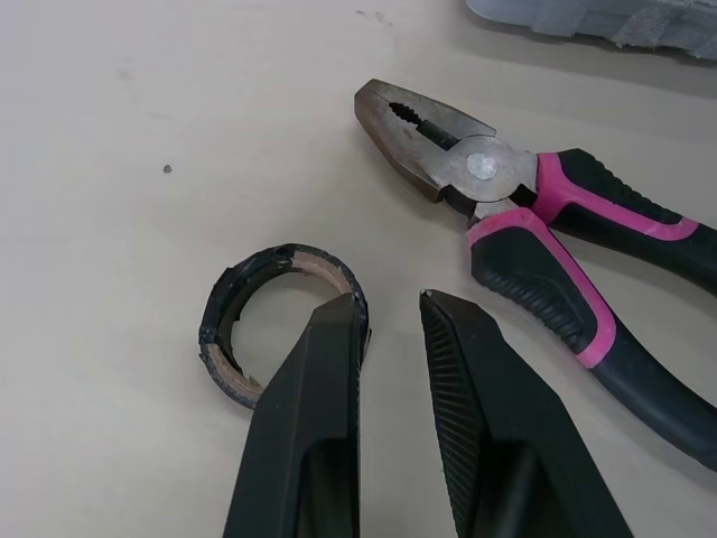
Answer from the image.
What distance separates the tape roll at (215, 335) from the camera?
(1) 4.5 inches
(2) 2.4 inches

(1) 4.5 inches

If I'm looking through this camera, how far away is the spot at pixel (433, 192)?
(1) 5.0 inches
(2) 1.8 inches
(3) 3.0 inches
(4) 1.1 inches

(1) 5.0 inches

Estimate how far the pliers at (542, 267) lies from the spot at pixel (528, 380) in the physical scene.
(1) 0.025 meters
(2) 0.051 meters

(2) 0.051 meters

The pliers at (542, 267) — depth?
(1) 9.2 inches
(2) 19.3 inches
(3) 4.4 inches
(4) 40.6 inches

(3) 4.4 inches

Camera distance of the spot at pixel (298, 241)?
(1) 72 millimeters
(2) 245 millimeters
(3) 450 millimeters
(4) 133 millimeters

(4) 133 millimeters

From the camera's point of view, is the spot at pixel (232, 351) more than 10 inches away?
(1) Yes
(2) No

(2) No

